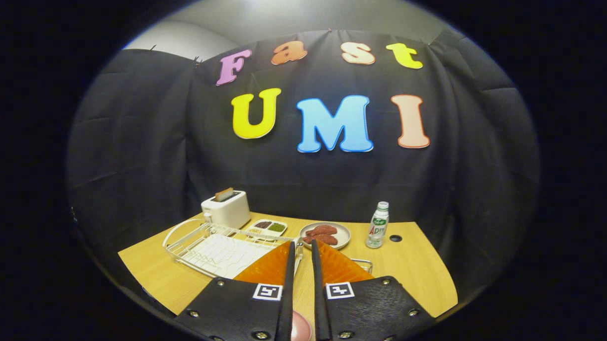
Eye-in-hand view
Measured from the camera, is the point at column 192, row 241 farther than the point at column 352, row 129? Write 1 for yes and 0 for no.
0
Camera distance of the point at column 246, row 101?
~31.2 inches.
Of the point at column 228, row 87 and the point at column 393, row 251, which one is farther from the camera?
The point at column 228, row 87.
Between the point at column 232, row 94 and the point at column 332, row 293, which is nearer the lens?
The point at column 332, row 293.
